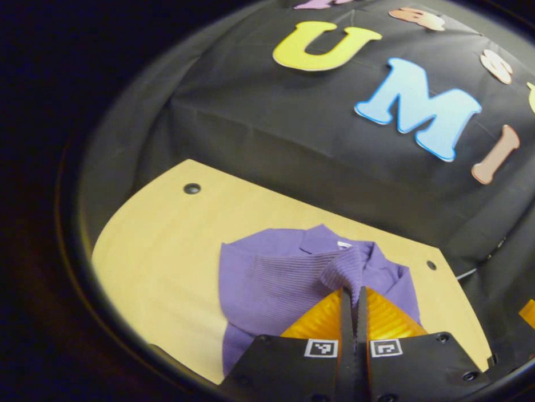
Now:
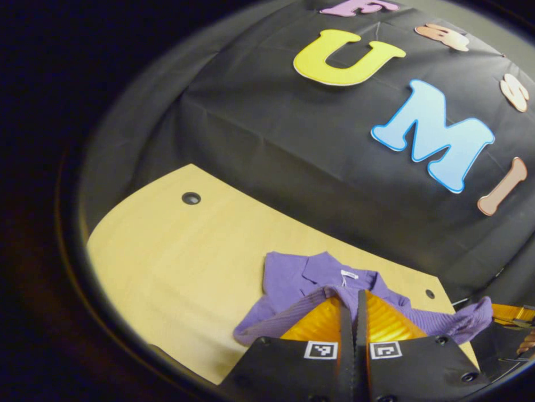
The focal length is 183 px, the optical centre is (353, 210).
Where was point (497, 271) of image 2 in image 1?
[499, 241]
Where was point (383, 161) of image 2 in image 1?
[370, 135]
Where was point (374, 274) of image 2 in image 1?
[371, 244]
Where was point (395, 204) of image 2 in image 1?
[387, 176]
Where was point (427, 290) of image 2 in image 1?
[428, 261]
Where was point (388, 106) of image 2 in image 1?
[369, 84]
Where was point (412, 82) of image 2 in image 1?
[390, 60]
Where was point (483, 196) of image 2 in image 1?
[476, 163]
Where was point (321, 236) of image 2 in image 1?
[317, 211]
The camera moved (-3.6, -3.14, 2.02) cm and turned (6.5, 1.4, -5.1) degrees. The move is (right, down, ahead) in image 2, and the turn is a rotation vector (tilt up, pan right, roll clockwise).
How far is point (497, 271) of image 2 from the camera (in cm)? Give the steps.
Same point in image 1: (499, 241)
Lens distortion: too large to triangulate
Depth by eye ≈ 76.2 cm
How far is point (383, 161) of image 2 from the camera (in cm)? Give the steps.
Same point in image 1: (370, 135)
Lens distortion: too large to triangulate
Depth by eye ≈ 57.5 cm
